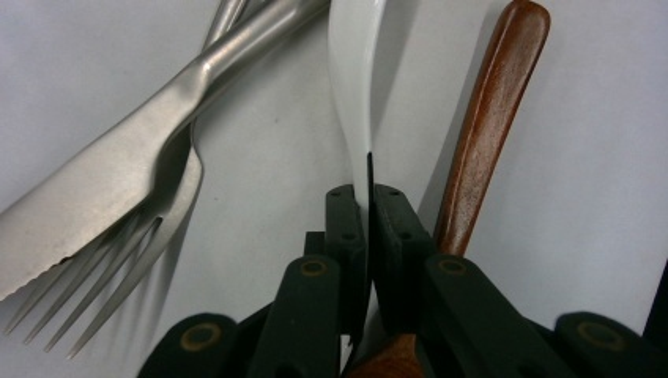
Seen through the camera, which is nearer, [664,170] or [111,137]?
[111,137]

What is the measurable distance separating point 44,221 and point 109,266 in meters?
0.023

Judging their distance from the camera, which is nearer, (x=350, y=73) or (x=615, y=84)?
(x=350, y=73)

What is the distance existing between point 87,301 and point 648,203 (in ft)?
0.617

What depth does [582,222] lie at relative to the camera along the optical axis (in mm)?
116

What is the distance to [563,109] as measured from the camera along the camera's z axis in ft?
0.378

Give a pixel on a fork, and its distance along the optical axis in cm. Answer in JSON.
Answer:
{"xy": [170, 221], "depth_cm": 10.6}

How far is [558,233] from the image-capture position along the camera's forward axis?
11.5 centimetres

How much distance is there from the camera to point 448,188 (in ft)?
0.355

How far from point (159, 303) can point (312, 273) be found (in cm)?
6.8

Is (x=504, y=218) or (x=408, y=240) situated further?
(x=504, y=218)

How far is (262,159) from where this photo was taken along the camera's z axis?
109 mm

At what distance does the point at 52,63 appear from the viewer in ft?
0.344

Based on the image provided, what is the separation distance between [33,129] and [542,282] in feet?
0.560

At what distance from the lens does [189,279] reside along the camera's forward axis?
10.8 centimetres

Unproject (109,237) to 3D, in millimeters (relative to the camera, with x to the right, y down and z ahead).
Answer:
(-67, 14, 101)

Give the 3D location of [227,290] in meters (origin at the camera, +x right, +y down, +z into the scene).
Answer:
(-0.034, 0.032, 0.109)

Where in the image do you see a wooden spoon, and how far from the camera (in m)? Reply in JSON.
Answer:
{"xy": [490, 118], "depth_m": 0.108}

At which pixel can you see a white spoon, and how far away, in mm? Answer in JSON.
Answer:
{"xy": [356, 71], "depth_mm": 82}

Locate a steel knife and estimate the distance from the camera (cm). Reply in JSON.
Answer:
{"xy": [118, 178], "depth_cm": 9.3}

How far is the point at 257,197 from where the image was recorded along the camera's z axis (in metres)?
0.109
